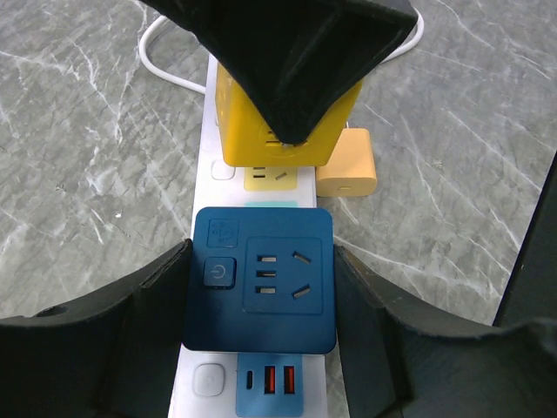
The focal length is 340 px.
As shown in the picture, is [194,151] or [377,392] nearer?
[377,392]

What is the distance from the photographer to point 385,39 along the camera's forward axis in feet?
0.345

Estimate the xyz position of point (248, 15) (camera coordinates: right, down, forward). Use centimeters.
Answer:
(-0.9, -6.0, 10.3)

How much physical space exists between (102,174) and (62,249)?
0.064 m

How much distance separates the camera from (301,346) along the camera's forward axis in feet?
0.411

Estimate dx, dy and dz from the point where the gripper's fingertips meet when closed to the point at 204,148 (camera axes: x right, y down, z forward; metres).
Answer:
(-0.042, -0.059, 0.076)

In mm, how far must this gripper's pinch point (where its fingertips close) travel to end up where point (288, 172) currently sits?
75

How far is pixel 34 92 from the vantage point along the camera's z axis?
30.5 centimetres

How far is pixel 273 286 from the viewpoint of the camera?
0.437ft

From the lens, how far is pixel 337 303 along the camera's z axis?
0.135 meters

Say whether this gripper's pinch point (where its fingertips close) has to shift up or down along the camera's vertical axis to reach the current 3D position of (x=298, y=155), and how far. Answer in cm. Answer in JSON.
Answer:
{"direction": "up", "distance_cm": 4.7}

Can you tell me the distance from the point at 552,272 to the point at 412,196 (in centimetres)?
10.0

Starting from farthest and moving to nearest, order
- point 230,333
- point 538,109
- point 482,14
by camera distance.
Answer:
point 482,14, point 538,109, point 230,333

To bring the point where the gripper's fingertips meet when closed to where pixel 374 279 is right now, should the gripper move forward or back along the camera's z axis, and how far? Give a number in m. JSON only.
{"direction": "back", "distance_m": 0.047}

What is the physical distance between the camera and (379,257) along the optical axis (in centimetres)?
23.2

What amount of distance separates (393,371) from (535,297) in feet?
0.672

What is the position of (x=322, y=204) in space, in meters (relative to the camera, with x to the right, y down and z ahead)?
(0.033, -0.005, 0.250)

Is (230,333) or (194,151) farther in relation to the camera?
(194,151)

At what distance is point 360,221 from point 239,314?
13.9 centimetres

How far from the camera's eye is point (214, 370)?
0.174m

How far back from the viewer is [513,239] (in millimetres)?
235

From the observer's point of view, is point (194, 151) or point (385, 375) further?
point (194, 151)

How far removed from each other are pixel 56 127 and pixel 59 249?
11.4 cm

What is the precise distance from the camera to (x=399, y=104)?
0.288m

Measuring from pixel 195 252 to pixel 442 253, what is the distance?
0.174 metres

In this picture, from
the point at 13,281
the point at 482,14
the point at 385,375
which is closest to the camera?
the point at 385,375

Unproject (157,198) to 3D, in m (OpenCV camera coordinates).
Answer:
(-0.090, -0.009, 0.256)
